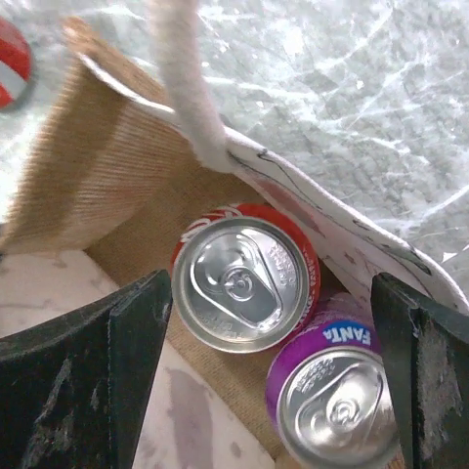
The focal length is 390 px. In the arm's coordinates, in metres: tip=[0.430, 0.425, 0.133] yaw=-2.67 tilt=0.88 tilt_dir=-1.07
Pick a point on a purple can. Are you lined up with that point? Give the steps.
Purple can: at (328, 396)
Going straight down, the gripper lands at: (279, 274)
Gap right in the image ≈ 0.020 m
Gap up in the image ≈ -0.048 m
Image right, in the arm's axes = (cos(yaw), sin(yaw)) = (cos(-2.67), sin(-2.67)) = (-0.891, -0.454)
Image up, in the arm's axes = (-sin(yaw), cos(yaw)) = (0.454, -0.891)
Move = gap right * image right + gap up * image up = 0.020 * (-0.891, -0.454) + (-0.048) * (0.454, -0.891) = (-0.040, 0.034) m
Goal = tip + move = (0.430, 0.425) + (-0.040, 0.034) = (0.390, 0.459) m
Length of the move = sqrt((-0.040)^2 + 0.034^2) = 0.052 m
Lined up (within 0.02 m)? 0.052 >= 0.02, so no
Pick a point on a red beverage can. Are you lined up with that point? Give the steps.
Red beverage can: at (245, 269)
Going straight down, the gripper lands at: (279, 274)
Gap right in the image ≈ -0.013 m
Gap up in the image ≈ 0.002 m
Image right, in the arm's axes = (cos(yaw), sin(yaw)) = (cos(-2.67), sin(-2.67)) = (-0.891, -0.454)
Image up, in the arm's axes = (-sin(yaw), cos(yaw)) = (0.454, -0.891)
Move = gap right * image right + gap up * image up = -0.013 * (-0.891, -0.454) + 0.002 * (0.454, -0.891) = (0.012, 0.004) m
Goal = tip + move = (0.430, 0.425) + (0.012, 0.004) = (0.442, 0.429) m
Length of the move = sqrt(0.012^2 + 0.004^2) = 0.013 m
Lined up (within 0.02 m)? 0.013 < 0.02, so yes
